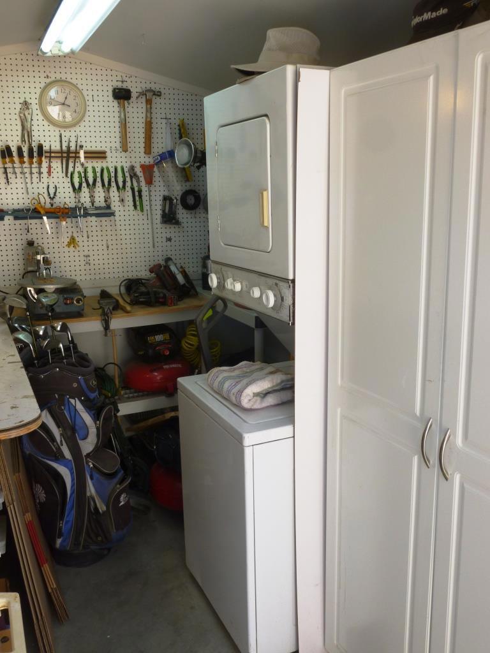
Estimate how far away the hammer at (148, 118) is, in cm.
297.6
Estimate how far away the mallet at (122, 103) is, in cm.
292.2
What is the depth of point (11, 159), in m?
2.74
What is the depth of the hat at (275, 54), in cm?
169.0
